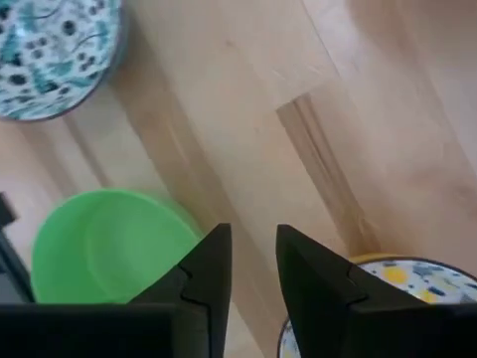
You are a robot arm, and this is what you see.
[INFO] the plain green bowl at (114, 238) lateral side vs the fingertips: Left.
[INFO] distance, fingertips to the patterned bowl at (21, 53): 20 centimeters.
[INFO] end effector advance needed to reach the plain green bowl at (114, 238): 11 centimeters.
